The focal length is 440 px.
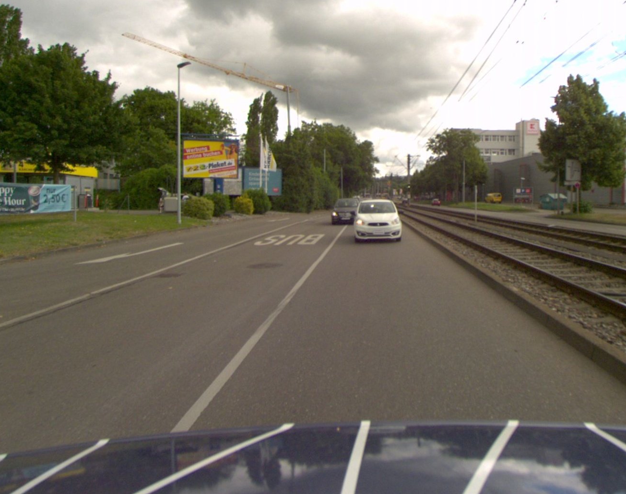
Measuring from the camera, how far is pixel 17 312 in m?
7.50

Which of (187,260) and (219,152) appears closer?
(187,260)

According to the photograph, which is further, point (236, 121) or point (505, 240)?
point (236, 121)

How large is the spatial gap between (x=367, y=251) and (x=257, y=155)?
112 ft

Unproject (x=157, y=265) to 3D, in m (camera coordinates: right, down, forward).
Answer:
(-3.87, 0.41, 11.87)

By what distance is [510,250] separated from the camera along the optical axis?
1230 centimetres

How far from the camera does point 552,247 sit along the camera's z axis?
12.2 m

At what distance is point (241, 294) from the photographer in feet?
26.9

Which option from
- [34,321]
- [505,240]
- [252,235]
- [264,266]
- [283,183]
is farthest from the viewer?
[283,183]

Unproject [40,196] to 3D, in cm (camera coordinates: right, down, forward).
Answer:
(-924, -184, 1627)

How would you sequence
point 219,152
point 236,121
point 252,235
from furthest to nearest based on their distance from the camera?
1. point 236,121
2. point 219,152
3. point 252,235

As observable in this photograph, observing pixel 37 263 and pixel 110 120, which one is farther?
pixel 110 120

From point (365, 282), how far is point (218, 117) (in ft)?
209

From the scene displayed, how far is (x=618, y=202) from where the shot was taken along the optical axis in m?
52.3

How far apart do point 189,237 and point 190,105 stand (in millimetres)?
52417

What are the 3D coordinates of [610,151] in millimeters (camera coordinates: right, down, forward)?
(23203, -7404, 30793)

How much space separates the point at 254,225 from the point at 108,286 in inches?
676

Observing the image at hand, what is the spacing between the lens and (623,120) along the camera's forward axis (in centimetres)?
3089

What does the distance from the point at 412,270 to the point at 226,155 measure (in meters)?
23.7

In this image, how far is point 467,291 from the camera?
7.48 meters

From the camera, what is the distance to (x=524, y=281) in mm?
7641

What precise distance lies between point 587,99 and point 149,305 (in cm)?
3701

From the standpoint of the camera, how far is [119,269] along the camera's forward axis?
11434 mm
